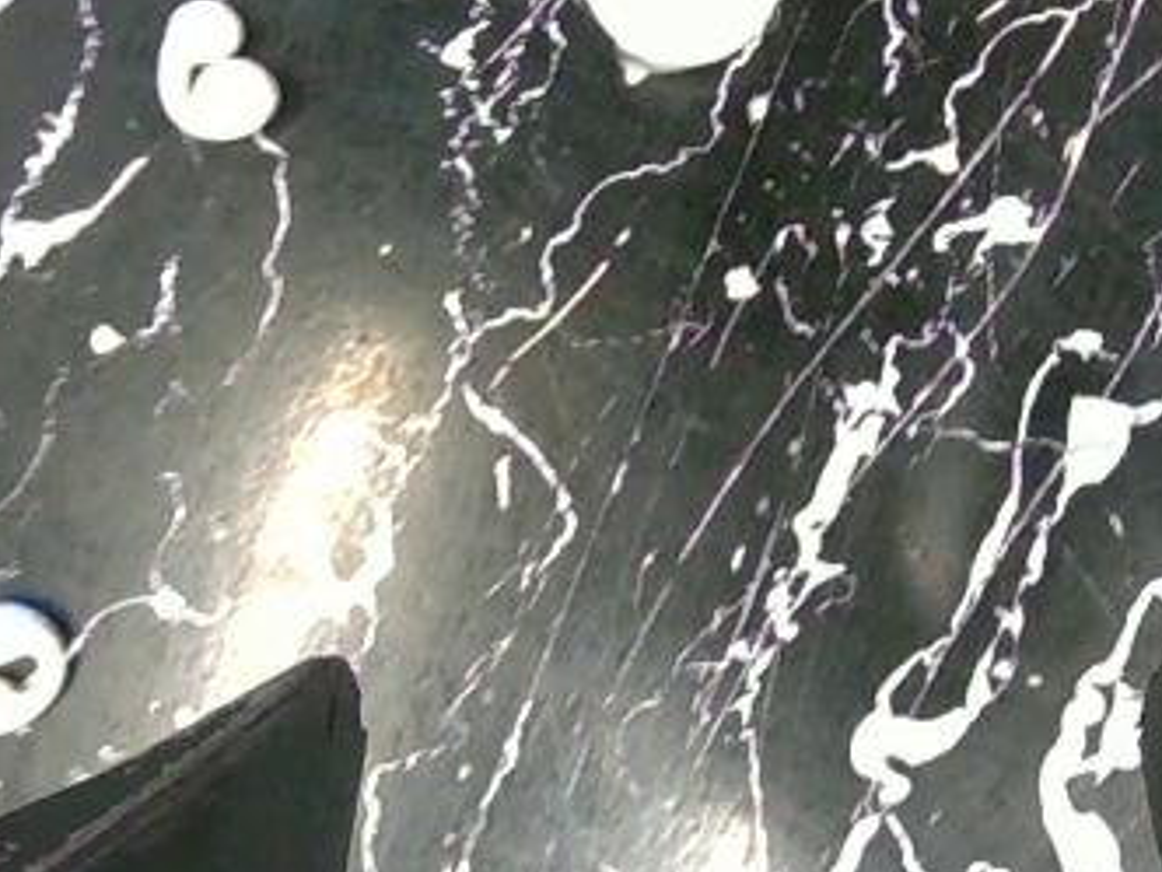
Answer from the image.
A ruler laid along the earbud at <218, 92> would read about 0.029 m.
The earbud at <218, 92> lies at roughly 0.279 m from the camera.
